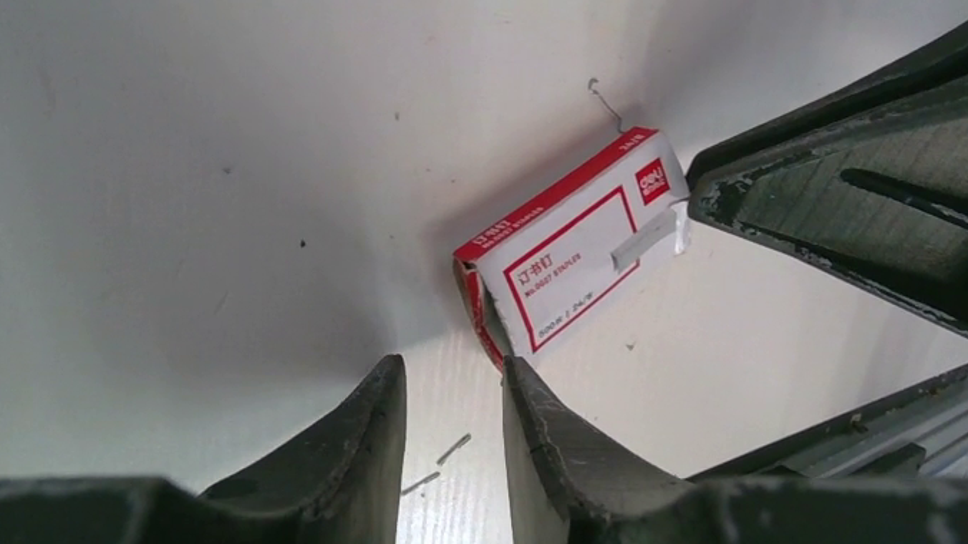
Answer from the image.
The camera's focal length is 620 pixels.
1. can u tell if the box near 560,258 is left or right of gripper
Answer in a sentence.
I'd say right.
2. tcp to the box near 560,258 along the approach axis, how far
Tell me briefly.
2.4 centimetres.
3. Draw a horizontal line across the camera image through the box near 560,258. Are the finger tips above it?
No.
